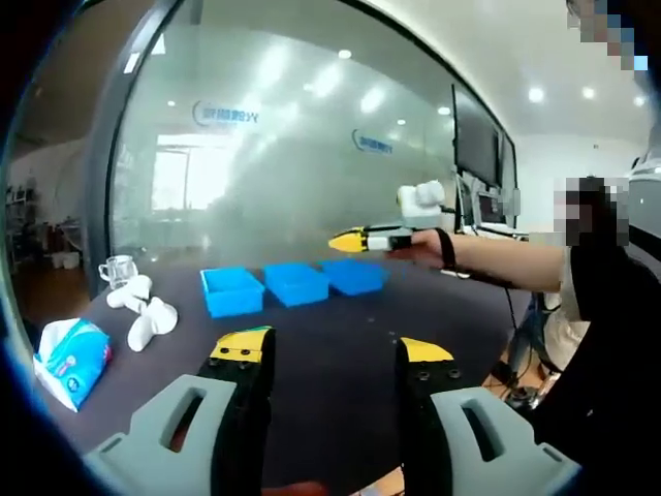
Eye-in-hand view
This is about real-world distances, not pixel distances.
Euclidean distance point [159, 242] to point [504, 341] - 936 mm.
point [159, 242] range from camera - 537 mm.
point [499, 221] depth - 1286 mm.
